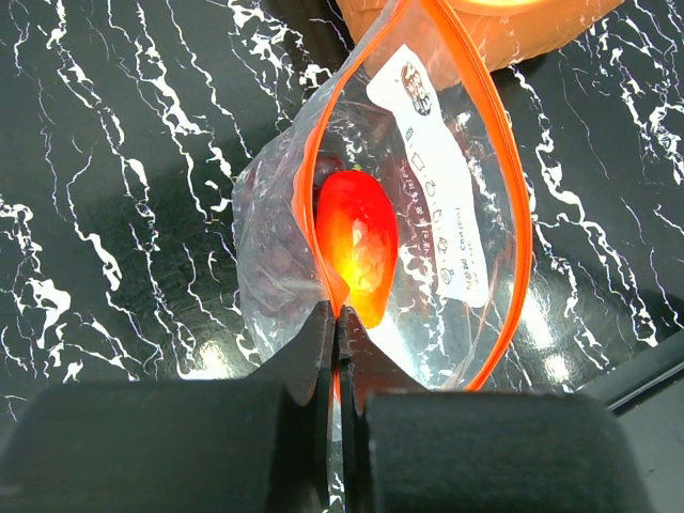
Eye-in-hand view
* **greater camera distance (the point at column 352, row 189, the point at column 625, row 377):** the point at column 625, row 377
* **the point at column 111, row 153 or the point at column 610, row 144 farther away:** the point at column 610, row 144
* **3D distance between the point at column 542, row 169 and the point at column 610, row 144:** 8.3 cm
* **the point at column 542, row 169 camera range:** 41.4 cm
